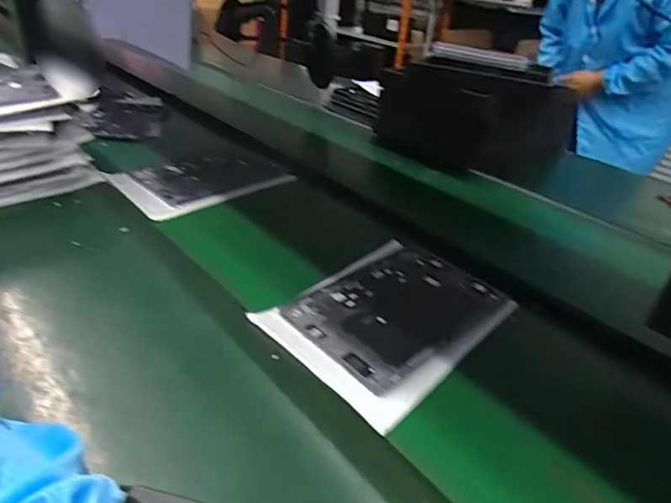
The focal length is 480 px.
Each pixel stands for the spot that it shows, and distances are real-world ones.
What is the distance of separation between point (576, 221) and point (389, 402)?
57.8 centimetres

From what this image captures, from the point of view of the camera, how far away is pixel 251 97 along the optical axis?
1494 mm

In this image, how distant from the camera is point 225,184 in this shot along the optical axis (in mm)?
850

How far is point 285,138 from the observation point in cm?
128.8

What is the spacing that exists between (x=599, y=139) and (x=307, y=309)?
1.740 m

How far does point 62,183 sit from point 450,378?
674mm

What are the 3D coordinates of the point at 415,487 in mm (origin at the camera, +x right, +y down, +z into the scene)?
(64, 188, 381)

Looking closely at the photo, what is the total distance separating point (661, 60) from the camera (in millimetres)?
1528

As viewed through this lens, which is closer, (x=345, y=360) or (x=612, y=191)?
(x=345, y=360)

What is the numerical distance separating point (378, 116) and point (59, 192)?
32.21 inches

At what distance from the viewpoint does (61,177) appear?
77.1cm

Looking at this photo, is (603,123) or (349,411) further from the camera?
(603,123)

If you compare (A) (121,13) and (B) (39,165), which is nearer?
(B) (39,165)

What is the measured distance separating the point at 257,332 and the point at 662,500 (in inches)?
17.57

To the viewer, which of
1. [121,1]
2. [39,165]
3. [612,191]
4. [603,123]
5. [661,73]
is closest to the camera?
[39,165]

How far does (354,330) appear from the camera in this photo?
551mm

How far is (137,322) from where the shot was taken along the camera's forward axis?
559 millimetres

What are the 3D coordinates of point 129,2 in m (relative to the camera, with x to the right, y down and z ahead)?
(-0.551, -0.665, 1.277)

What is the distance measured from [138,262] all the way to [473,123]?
837 mm

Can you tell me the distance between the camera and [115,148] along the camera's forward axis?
3.295 feet

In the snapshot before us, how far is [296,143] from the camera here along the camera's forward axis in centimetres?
125.1

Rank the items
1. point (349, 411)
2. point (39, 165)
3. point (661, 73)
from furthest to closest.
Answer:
point (661, 73) > point (39, 165) > point (349, 411)

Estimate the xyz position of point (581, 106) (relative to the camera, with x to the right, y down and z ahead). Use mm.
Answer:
(930, -548, 1808)
